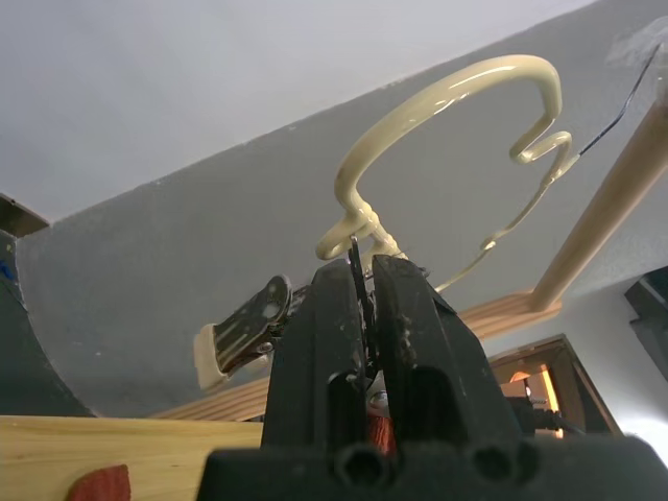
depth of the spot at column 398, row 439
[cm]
6.6cm

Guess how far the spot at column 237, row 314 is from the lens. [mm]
152mm

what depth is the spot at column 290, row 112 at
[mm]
936mm

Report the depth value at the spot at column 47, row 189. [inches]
36.4in

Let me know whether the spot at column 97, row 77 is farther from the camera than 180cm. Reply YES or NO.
NO

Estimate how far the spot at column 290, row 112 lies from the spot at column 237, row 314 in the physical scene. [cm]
85.2cm

